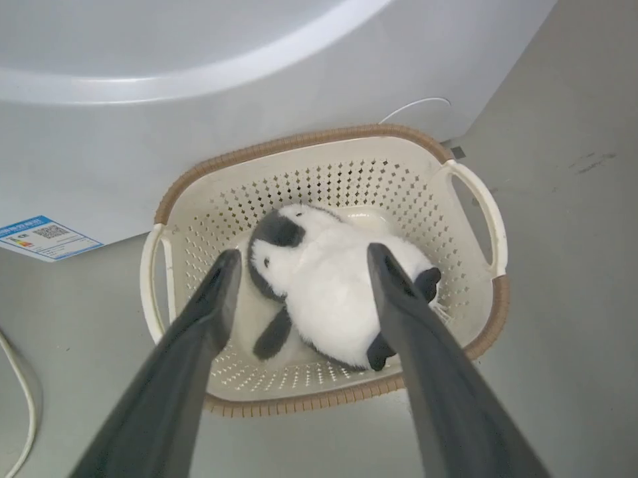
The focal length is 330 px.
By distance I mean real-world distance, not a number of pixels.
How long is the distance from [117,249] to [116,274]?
1.45 inches

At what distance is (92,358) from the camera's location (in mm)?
407

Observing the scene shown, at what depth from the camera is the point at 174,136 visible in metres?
0.28

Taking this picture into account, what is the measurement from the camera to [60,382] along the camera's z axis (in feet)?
1.30

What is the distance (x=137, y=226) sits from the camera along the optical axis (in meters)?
0.40

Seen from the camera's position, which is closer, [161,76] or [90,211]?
[161,76]

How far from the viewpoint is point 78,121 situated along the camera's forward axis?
232 mm

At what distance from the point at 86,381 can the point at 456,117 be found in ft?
1.90

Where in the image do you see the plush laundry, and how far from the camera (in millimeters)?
[326, 292], 308 millimeters

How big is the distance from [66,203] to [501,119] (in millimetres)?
606

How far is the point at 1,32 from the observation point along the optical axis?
0.573 feet

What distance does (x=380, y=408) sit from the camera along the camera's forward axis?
0.39 meters

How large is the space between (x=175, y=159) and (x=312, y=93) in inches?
5.77

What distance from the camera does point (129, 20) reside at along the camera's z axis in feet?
0.65

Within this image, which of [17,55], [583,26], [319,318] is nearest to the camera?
[17,55]

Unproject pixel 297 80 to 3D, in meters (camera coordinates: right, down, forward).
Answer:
(-0.019, -0.134, 0.267)

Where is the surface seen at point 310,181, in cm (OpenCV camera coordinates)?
(-1.2, -7.0, 39.1)

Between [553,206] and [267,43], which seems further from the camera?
[553,206]
